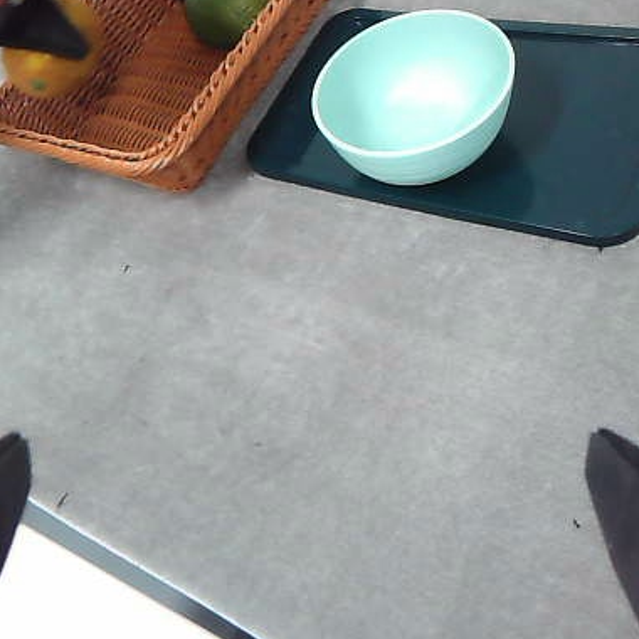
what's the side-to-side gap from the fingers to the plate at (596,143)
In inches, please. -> 7 inches right
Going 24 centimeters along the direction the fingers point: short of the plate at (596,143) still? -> yes
